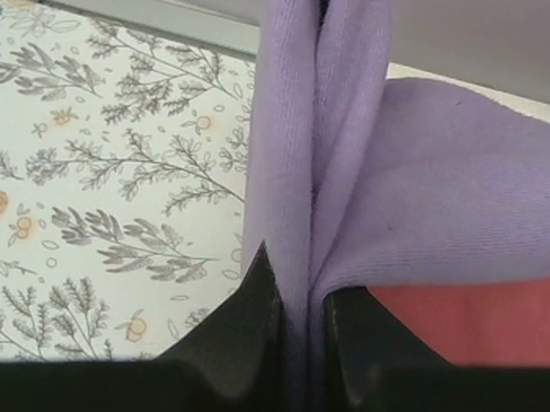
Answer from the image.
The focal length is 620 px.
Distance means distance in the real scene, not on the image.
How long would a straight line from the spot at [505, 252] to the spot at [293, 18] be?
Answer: 2.4 in.
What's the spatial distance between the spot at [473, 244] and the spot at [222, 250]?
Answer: 10.9 in.
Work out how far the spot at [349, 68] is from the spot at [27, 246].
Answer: 13.2 in.
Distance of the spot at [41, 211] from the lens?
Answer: 15.8 in.
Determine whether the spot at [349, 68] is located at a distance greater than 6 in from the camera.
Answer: No.
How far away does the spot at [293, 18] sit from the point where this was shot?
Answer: 4.2 in.
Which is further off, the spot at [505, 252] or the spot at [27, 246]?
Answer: The spot at [27, 246].
